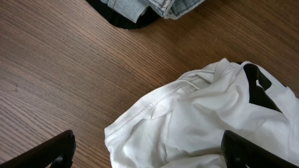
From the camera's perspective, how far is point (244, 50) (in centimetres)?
20.1

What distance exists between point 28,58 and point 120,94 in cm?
12.5

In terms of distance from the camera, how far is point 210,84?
19.2 centimetres

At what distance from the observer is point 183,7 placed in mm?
139

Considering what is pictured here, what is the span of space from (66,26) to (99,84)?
0.08 metres

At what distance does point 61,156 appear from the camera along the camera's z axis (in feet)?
0.27

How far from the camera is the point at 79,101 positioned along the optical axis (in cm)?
20.3

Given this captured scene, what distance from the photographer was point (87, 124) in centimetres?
20.9

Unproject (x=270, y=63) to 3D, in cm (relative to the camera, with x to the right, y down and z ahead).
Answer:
(16.6, -2.9, 20.6)

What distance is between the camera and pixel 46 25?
18.6cm

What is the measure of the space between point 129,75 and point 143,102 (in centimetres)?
4.0

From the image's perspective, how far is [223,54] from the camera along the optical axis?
0.20 m

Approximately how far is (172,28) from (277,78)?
163 mm

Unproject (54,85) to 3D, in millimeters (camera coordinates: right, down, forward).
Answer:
(-126, 2, 199)

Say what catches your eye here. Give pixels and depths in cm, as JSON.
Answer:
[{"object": "white cloth", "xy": [201, 116], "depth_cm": 18.9}]
